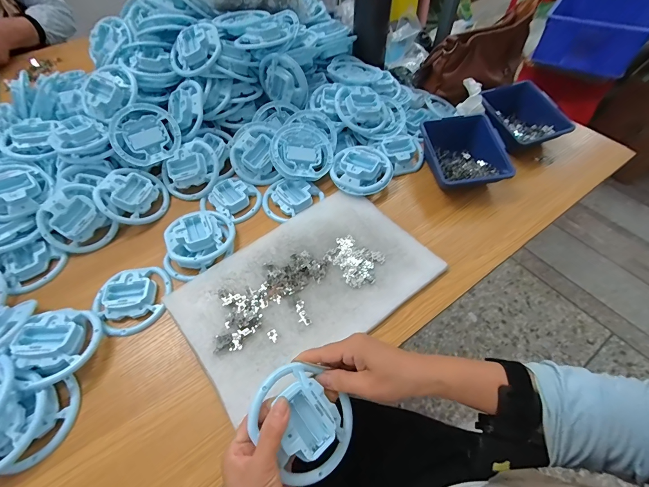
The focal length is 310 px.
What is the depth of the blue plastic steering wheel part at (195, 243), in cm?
46.5
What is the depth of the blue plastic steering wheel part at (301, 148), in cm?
53.6
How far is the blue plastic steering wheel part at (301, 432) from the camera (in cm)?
30.5
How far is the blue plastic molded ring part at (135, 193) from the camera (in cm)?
50.9
